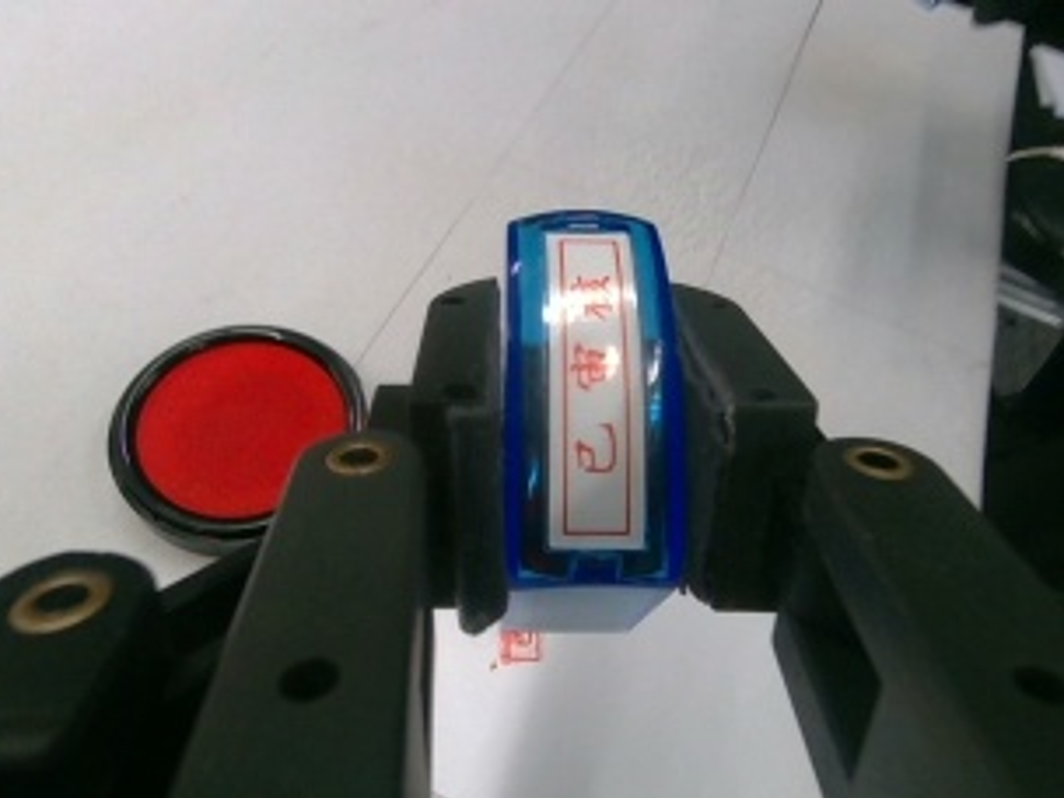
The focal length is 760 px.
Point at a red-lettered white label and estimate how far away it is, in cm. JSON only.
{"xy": [593, 498], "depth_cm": 9.3}
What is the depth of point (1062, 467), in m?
0.286
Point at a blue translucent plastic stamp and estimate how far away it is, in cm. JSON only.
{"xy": [593, 439], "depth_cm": 9.3}
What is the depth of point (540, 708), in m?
0.192
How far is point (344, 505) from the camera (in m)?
0.070
